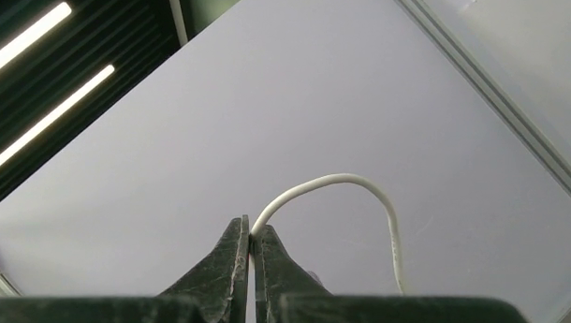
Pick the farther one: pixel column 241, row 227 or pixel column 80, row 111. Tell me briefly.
Probably pixel column 80, row 111.

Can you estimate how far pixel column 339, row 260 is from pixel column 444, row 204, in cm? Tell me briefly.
Around 25.9 cm.

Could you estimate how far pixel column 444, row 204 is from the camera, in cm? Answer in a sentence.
I'd say 88.9 cm.

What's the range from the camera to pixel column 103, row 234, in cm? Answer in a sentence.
Pixel column 103, row 234 sits about 78.6 cm away.

